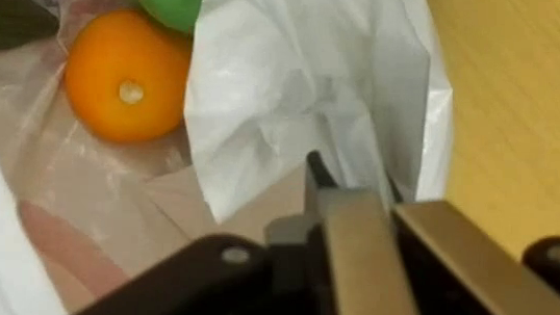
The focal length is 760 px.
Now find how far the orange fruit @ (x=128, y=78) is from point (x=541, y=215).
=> About 287 mm.
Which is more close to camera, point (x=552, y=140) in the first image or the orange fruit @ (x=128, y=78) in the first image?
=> The orange fruit @ (x=128, y=78) in the first image.
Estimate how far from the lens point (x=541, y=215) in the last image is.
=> About 518 mm.
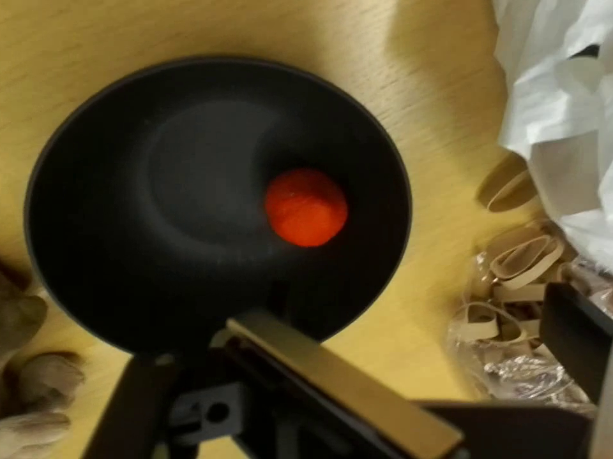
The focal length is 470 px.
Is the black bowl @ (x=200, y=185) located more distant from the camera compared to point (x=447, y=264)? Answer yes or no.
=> No.
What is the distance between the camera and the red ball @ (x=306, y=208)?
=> About 240 mm.
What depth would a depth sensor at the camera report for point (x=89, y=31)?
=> About 218 mm.
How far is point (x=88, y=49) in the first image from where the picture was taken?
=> About 400 mm.
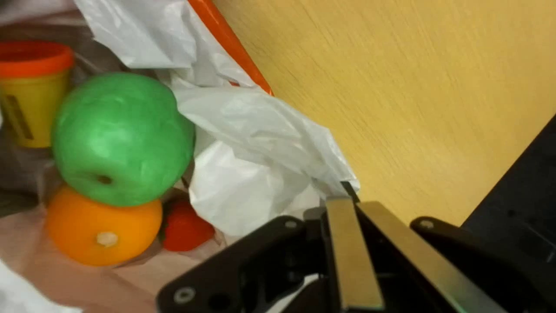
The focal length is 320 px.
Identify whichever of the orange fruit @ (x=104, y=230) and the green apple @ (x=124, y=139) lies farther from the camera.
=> The orange fruit.
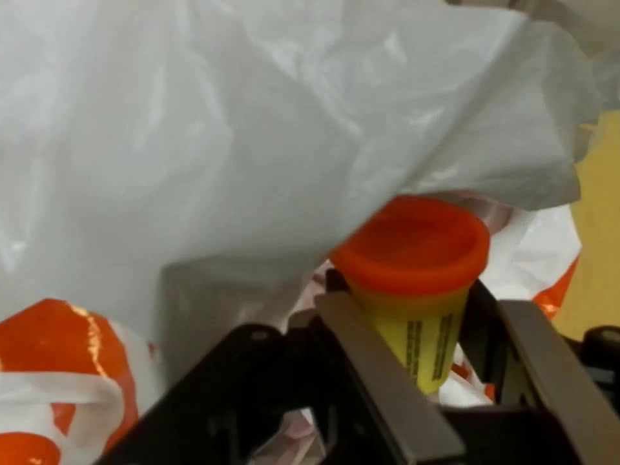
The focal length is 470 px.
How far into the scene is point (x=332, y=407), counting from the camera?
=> About 106 mm.
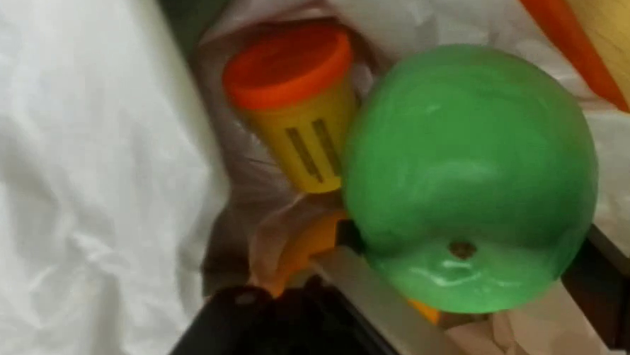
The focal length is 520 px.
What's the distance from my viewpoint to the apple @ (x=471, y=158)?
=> About 125 mm.
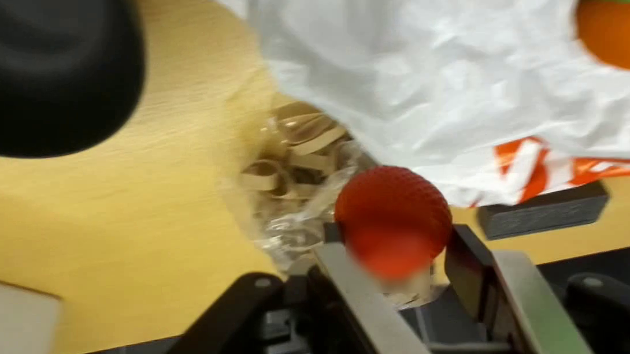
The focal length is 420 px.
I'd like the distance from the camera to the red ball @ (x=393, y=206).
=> About 152 mm.
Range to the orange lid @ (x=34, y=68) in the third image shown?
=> About 172 mm.
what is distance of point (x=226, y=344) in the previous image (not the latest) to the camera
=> About 98 mm.
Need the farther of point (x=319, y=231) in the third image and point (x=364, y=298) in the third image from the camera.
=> Point (x=319, y=231) in the third image.
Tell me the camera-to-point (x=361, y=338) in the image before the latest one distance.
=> About 96 mm.
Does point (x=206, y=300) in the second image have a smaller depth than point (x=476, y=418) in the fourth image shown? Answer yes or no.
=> No.
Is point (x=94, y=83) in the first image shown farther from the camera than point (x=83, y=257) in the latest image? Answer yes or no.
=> No.
